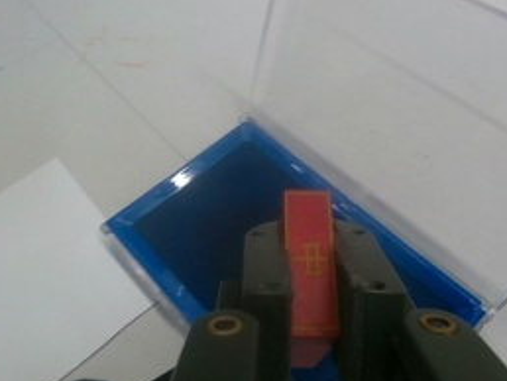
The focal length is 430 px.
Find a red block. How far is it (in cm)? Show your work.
Pixel: (309, 218)
Edges: (307, 192), (316, 363)
Span in pixels = √((316 − 307)² + (363 − 192)²) = 171 px
Physical span ≈ 3.9 cm
Depth = focal length × physical span / span in pixels = 430 × 3.9 / 171 = 9.8 cm
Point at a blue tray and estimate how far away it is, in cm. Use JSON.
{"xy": [181, 228], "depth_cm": 17.9}
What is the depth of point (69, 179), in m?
0.216
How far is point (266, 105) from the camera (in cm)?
23.1
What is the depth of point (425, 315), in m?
0.072
